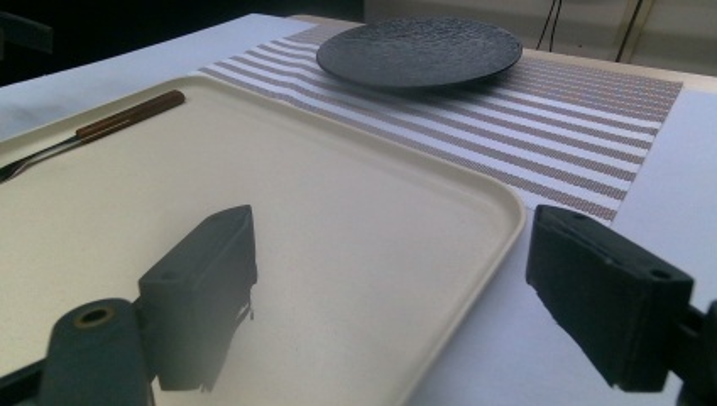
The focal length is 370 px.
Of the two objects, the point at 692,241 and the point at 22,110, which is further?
the point at 22,110

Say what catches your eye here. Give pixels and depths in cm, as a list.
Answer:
- plate (420, 49): 40.8 cm
- tray (339, 195): 23.3 cm

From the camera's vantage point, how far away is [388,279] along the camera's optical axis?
18.0 cm

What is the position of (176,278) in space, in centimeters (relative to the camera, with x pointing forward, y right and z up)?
(6.5, -3.2, -1.3)

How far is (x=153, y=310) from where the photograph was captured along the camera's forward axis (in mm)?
65

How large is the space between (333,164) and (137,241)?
0.429 feet

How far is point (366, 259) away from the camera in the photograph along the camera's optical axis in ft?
0.626

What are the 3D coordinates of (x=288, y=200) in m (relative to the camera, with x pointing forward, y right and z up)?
(0.233, -0.044, 0.002)

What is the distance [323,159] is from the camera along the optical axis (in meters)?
0.265

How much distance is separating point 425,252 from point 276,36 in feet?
1.484

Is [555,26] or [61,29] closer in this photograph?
[61,29]

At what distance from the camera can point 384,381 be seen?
14.2cm

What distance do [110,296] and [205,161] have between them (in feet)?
0.396

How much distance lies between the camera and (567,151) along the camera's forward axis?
0.838 ft

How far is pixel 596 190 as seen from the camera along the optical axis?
0.730 ft

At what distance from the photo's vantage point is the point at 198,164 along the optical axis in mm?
273

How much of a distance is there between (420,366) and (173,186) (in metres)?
0.204

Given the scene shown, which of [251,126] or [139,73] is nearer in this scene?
[251,126]
